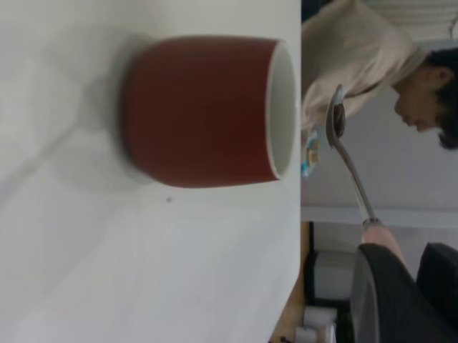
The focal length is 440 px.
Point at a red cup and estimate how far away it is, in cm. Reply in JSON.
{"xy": [207, 110], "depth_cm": 22.4}
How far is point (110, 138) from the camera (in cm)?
24.6
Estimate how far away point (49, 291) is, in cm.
20.7
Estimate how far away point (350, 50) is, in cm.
94.7
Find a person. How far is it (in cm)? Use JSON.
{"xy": [357, 63], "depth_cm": 95.3}
